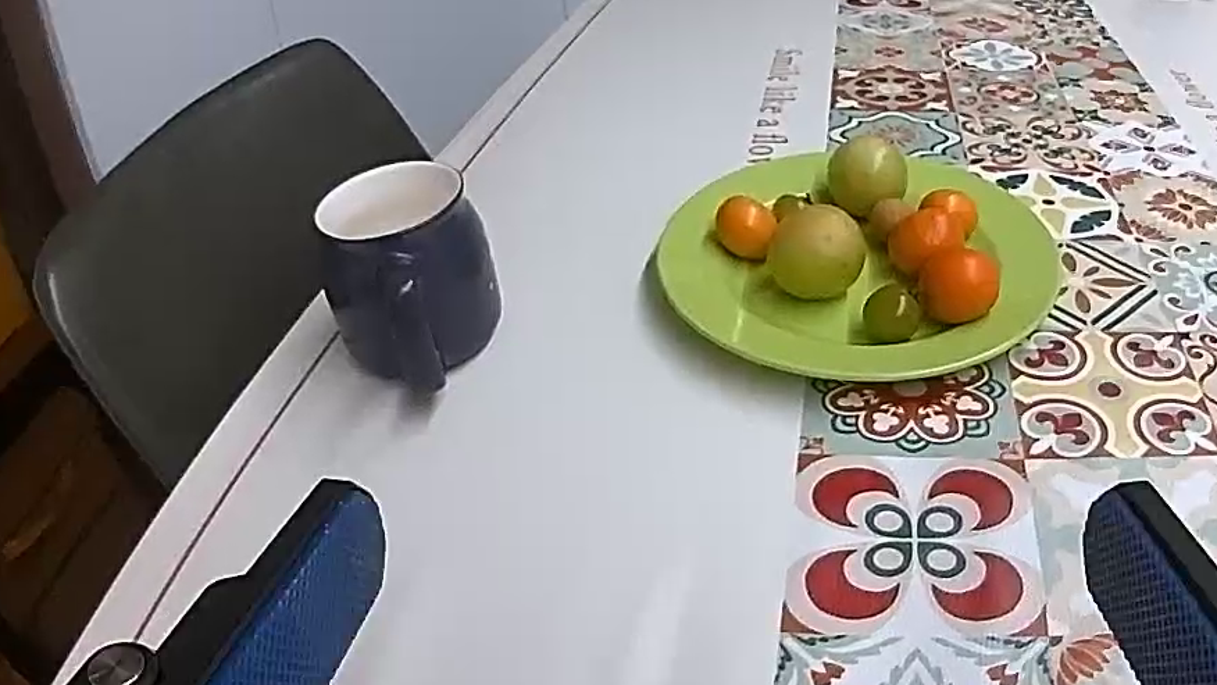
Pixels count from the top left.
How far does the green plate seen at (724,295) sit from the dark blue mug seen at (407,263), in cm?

16.3 cm

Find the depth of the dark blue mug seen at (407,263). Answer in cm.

37.7 cm

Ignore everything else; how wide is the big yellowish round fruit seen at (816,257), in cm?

5.1 cm

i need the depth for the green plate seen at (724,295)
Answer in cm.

44.6 cm

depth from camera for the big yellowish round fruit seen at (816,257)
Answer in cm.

42.5 cm

